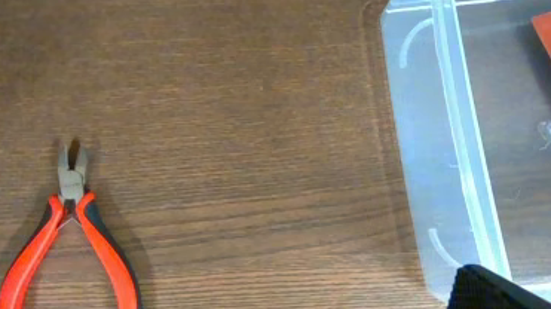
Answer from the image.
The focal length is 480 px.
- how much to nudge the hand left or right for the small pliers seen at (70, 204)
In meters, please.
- 0.083 m left
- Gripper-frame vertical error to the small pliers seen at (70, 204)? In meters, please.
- 0.080 m down
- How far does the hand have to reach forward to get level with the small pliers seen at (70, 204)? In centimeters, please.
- about 14.1 cm
